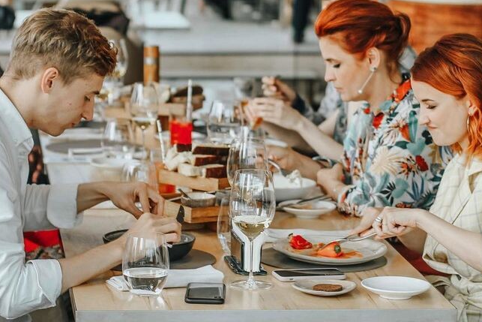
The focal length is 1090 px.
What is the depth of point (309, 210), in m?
2.81
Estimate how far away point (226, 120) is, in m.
3.44
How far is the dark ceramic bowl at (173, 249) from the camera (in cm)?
236.3
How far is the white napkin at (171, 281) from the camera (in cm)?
223.4
